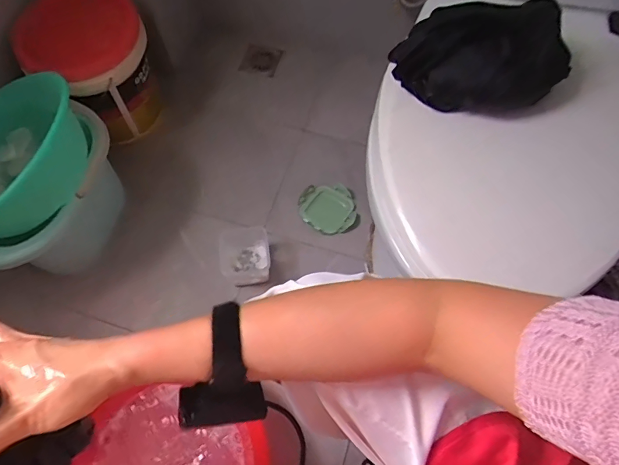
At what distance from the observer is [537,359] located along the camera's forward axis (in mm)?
233

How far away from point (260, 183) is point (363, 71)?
0.356 m

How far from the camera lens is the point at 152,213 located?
3.308 feet

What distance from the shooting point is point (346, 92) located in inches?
42.72

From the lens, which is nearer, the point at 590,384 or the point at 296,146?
the point at 590,384

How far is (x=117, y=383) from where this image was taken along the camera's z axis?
0.301 metres

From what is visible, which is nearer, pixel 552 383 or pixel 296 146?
pixel 552 383

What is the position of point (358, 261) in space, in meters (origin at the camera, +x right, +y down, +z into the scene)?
(0.106, 0.065, 0.957)

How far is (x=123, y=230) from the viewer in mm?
981

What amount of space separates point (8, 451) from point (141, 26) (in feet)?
2.904

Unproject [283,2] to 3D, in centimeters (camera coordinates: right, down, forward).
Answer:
(-7.1, -59.3, 114.4)

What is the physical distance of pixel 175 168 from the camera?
1.019 metres

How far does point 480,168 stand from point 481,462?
57.3 centimetres

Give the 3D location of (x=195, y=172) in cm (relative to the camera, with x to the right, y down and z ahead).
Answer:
(-27.4, -14.2, 102.8)

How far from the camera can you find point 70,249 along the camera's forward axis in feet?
3.003

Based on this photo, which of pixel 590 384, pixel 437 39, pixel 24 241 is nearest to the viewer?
pixel 590 384

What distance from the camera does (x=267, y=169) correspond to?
104.4cm

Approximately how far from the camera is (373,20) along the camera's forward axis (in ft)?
3.348

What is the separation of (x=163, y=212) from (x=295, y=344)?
792 millimetres

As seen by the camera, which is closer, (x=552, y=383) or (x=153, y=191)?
(x=552, y=383)

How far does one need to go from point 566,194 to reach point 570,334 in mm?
585

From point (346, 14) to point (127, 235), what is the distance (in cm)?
73.4

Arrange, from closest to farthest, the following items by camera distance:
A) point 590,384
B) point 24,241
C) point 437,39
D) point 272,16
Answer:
point 590,384, point 437,39, point 24,241, point 272,16
